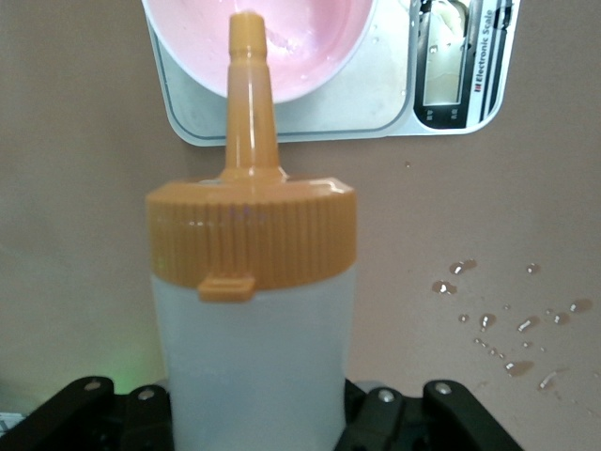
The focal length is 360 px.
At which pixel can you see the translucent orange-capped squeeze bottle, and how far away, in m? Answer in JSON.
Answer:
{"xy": [252, 310], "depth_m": 0.074}

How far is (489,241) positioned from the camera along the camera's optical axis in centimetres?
27.3

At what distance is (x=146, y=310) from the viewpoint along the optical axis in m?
0.339

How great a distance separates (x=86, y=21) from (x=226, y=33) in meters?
0.139

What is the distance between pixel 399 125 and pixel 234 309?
0.175 m

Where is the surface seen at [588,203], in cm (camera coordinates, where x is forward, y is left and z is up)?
(25.3, -20.0, 1.7)

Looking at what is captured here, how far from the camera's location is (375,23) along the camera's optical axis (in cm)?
18.8

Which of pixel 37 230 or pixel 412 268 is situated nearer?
pixel 412 268

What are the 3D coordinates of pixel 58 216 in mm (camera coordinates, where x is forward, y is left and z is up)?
(304, 206, 9)

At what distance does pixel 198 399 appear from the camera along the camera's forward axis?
0.274 feet

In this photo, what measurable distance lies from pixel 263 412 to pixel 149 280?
0.276 meters

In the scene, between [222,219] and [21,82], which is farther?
[21,82]

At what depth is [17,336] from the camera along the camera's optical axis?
376mm

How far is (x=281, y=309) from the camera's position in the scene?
0.246 feet

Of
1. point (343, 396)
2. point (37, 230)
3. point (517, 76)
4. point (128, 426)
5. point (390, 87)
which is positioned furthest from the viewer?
point (37, 230)

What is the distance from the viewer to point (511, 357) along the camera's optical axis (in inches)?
12.54

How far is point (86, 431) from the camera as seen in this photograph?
0.306 feet

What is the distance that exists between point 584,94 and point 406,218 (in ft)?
0.436
